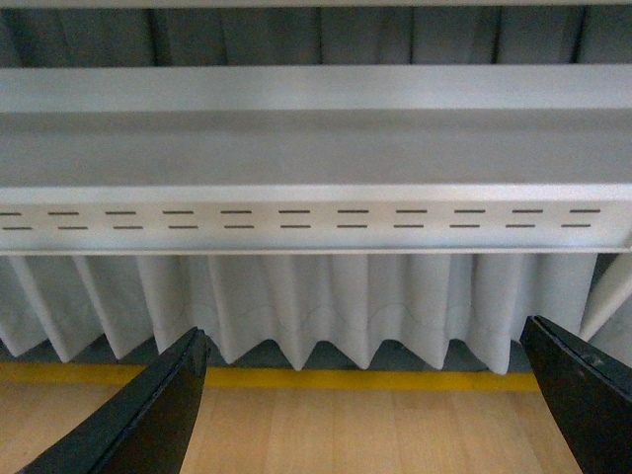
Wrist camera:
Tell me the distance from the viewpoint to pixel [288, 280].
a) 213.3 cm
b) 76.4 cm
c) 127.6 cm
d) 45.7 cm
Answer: b
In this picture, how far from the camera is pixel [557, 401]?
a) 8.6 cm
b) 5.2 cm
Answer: a
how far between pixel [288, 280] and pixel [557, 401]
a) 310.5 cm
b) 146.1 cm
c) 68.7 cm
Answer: c
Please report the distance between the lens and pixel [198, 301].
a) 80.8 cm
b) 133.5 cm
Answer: a
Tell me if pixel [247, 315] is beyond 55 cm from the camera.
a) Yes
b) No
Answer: a
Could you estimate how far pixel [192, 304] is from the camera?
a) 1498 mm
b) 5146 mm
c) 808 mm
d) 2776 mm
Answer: c
